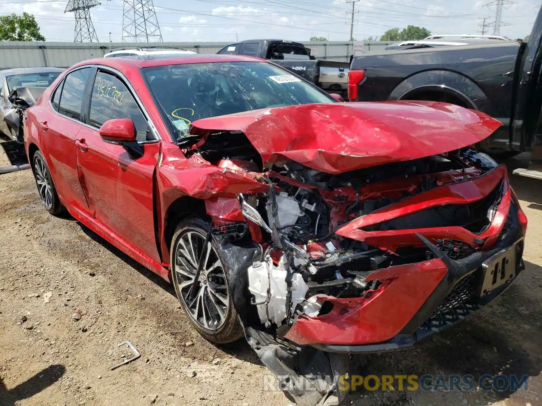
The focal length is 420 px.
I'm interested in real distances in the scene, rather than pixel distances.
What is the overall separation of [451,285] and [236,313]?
3.80ft

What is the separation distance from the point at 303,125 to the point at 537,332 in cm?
201

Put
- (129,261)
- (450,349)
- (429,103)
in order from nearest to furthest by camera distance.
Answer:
(450,349) < (429,103) < (129,261)

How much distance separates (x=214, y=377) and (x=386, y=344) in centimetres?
107

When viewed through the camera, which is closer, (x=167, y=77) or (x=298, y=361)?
(x=298, y=361)

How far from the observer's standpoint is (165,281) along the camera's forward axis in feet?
11.6

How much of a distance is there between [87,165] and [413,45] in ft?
18.5

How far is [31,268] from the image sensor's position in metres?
3.89

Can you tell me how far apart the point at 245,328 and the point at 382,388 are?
82cm

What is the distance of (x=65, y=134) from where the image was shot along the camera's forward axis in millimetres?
3799

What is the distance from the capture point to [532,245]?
12.3 ft

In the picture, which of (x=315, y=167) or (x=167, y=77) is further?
(x=167, y=77)

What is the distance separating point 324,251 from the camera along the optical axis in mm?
2111

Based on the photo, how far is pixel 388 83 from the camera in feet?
17.5

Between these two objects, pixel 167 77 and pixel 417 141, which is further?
pixel 167 77

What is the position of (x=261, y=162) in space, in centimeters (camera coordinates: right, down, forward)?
(-6, -26, 267)

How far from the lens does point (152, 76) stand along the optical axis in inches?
123

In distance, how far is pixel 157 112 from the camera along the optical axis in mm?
2887

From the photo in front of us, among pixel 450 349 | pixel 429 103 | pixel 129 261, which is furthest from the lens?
pixel 129 261

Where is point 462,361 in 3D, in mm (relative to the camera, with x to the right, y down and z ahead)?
(1121, 927, 2436)

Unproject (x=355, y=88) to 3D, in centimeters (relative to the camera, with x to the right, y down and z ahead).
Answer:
(114, -155, 562)

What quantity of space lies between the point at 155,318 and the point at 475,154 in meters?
2.55

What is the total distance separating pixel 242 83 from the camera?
3.36m
